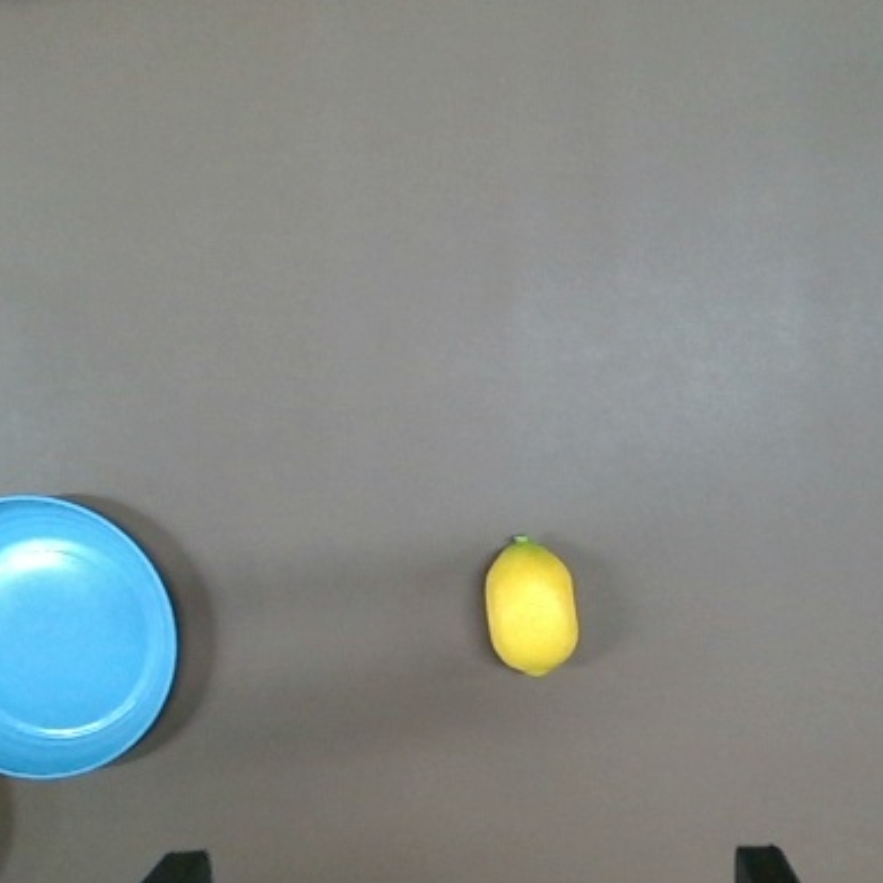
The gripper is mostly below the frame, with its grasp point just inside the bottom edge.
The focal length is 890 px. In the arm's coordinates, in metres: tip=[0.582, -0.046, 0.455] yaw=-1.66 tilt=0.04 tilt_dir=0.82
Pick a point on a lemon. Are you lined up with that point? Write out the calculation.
Lemon: at (526, 585)
Spot straight below the gripper: (534, 574)
Offset right in the picture ≈ -0.005 m
Offset up in the picture ≈ -0.008 m
Picture right, in the arm's axes = (cos(yaw), sin(yaw)) = (cos(-1.66), sin(-1.66)) = (-0.089, -0.996)
Picture up, in the arm's axes = (-sin(yaw), cos(yaw)) = (0.996, -0.089)
Move = offset right × picture right + offset up × picture up = -0.005 × (-0.089, -0.996) + (-0.008) × (0.996, -0.089) = (-0.008, 0.006) m
Goal = tip + move = (0.582, -0.046) + (-0.008, 0.006) = (0.574, -0.040) m
Length of the move = √((-0.008)² + 0.006²) = 0.010 m
Lined up (within 0.02 m)? 0.010 < 0.02, so yes
